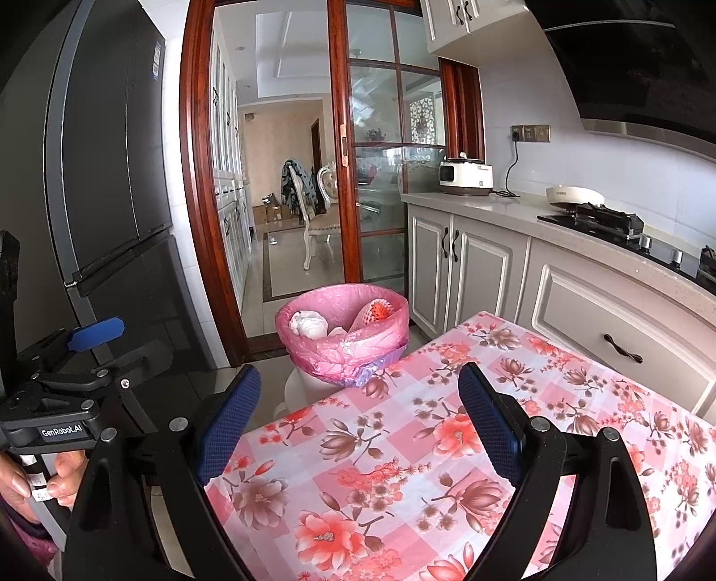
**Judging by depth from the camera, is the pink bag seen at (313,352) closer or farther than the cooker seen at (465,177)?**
Closer.

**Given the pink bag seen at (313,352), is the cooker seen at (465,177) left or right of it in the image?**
Right.

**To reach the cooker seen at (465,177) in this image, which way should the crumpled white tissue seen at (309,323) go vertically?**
Up.

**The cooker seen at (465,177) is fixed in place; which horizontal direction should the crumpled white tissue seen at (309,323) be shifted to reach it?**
Right.

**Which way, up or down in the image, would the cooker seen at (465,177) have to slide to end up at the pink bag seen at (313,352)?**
Down.

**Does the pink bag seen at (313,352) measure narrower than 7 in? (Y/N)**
N.

